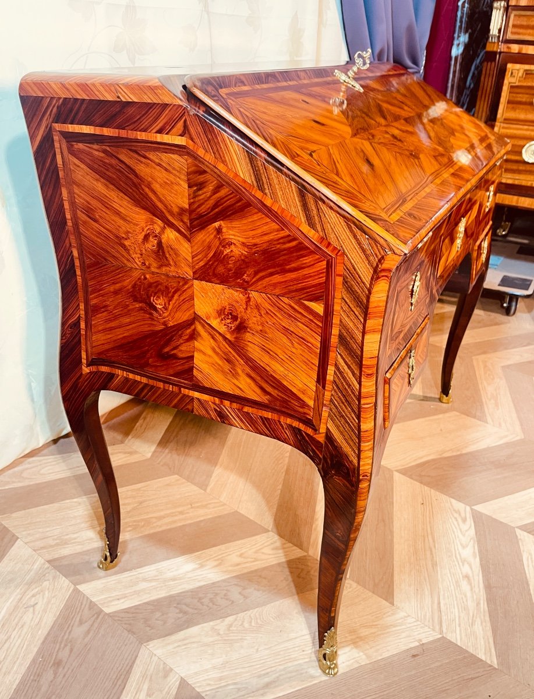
What distance separates point [488, 572] from the camera?
Answer: 1.83 metres.
Where along the depth axis is the wooden leg located at [336, 544], counting from the camera?
Answer: Depth: 1.44 metres.
Need depth of the desk lid located at [361, 141] from the camera.
Answer: Depth: 1.50 metres.
How far is the wooden leg located at [336, 544] away from the desk lid located at [361, 141]?
Answer: ~0.73 metres
